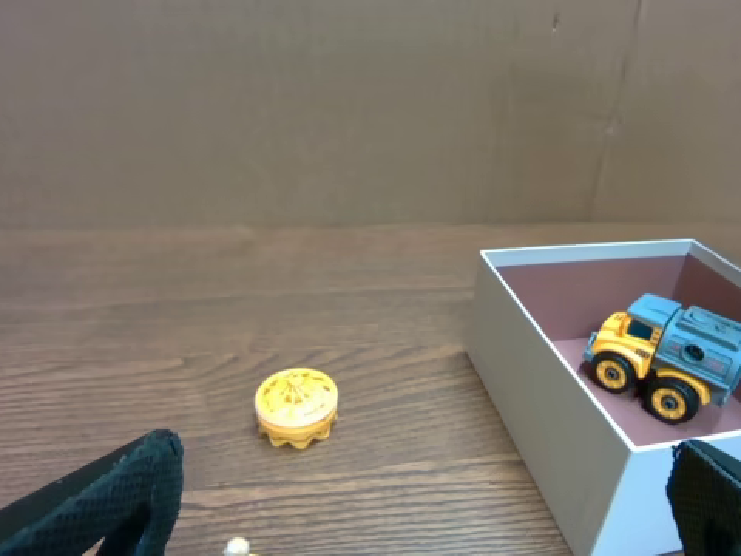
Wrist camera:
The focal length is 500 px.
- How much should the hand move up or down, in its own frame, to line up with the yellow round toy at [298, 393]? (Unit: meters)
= 0.132 down
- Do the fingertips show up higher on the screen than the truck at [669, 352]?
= no
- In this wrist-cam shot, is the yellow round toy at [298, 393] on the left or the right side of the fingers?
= left
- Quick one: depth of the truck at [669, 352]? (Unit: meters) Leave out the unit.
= 0.344
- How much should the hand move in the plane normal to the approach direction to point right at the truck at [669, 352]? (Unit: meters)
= 0.166 right, 0.124 down
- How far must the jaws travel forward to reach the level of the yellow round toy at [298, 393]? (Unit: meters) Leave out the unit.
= 0.183
